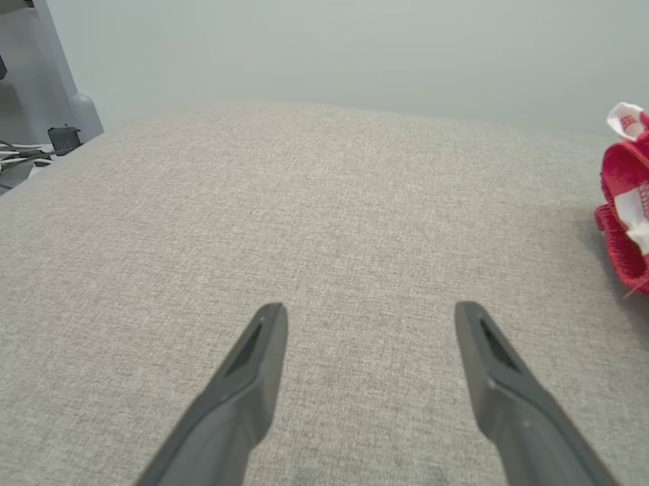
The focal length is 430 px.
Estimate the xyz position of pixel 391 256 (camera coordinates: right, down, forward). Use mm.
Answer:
(35, 8, 225)

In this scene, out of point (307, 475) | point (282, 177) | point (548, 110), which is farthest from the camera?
point (548, 110)

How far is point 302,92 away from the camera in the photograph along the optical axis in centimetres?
68.4

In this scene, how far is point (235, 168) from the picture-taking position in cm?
31.2

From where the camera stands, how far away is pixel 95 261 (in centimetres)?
24.0

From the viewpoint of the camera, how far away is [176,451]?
0.067 meters

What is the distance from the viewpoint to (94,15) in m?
0.690

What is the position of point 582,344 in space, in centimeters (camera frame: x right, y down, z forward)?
(11.2, 4.5, 17.2)

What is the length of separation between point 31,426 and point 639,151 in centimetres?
27.4

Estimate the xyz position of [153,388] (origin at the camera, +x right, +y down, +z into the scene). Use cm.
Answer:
(-6.8, 5.8, 17.8)

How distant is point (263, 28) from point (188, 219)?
18.95 inches

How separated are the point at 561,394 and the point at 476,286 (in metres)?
0.063

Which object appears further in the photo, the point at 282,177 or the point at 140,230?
the point at 282,177

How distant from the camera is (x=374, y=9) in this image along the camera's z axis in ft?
1.925

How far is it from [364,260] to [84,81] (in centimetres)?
75.1

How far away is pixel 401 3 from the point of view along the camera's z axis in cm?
57.4

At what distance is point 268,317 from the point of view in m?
0.098

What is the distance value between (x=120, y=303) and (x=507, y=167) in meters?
0.259

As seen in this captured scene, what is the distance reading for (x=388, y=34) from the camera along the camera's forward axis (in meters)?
0.602

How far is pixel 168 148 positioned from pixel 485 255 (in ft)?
0.836

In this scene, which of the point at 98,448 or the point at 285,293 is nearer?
the point at 98,448

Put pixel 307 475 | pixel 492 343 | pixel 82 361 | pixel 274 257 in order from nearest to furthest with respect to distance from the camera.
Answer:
pixel 492 343
pixel 307 475
pixel 82 361
pixel 274 257
